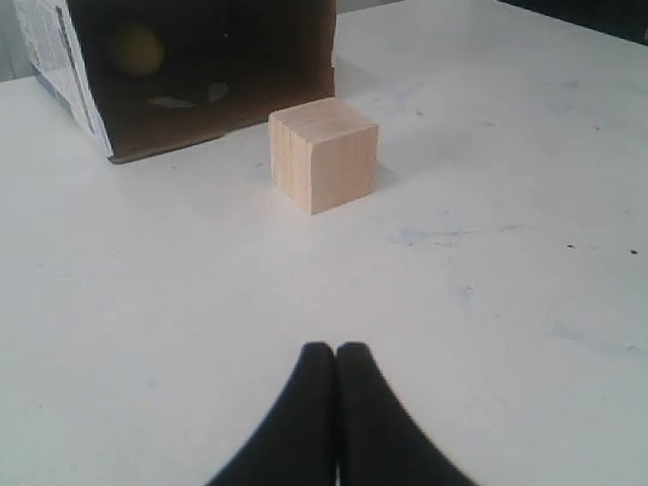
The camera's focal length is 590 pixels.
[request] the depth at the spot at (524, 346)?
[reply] 33.8 cm, roughly.
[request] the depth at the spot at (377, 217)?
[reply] 44.4 cm, roughly.
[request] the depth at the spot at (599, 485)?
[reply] 27.0 cm, roughly.
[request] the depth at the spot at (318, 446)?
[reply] 8.0 cm, roughly.
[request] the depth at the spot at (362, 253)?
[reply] 40.7 cm, roughly.
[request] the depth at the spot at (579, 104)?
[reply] 62.2 cm, roughly.
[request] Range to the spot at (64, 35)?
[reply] Its depth is about 45.6 cm.
